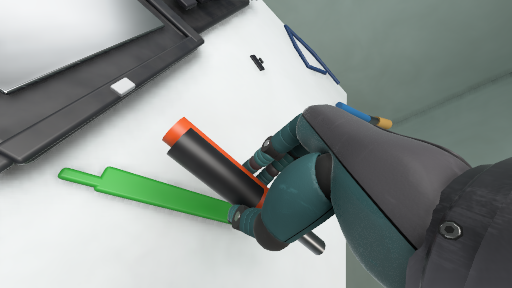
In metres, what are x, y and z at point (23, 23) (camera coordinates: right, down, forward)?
(-0.234, -0.122, 0.193)

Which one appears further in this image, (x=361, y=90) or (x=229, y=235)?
(x=361, y=90)

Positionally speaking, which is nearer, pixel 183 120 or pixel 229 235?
pixel 183 120

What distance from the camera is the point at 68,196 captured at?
7.07 inches

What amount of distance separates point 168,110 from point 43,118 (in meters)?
0.126

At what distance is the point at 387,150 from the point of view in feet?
0.200

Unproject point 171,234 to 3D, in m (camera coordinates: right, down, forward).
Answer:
(-0.095, 0.102, 0.216)

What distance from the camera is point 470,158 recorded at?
1.241 m

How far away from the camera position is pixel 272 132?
39.9 centimetres

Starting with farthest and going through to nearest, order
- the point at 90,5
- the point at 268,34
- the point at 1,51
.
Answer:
1. the point at 268,34
2. the point at 90,5
3. the point at 1,51

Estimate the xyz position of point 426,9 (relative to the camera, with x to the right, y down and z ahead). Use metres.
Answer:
(1.159, -0.914, 1.301)

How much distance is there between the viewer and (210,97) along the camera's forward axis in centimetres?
33.7

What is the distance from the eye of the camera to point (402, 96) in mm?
1724

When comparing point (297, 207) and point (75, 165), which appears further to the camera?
point (75, 165)

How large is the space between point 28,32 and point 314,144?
0.976 ft

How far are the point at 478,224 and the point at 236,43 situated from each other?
1.639ft

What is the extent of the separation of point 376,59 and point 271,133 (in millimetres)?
1685

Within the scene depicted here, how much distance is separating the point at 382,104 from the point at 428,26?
2.154 ft

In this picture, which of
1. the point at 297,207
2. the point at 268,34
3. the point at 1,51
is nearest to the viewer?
the point at 297,207

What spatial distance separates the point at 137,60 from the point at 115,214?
0.196 m

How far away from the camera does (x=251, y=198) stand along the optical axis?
0.508 ft

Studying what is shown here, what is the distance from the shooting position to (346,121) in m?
0.089

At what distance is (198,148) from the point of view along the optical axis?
5.65 inches
